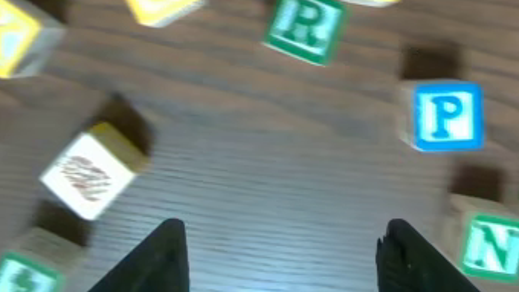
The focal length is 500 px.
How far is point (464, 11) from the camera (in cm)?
25.5
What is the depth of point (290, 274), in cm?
25.8
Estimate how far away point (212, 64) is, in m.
0.252
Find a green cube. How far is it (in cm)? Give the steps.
Location: (304, 28)
Edges: (274, 12), (338, 37)
Size in the image = sqrt((338 - 274)**2 + (37 - 12)**2) = 69 px
Physical size ~ 3.1 cm
Distance = focal length * physical size / size in the image = 500 * 3.1 / 69 = 22.5 cm
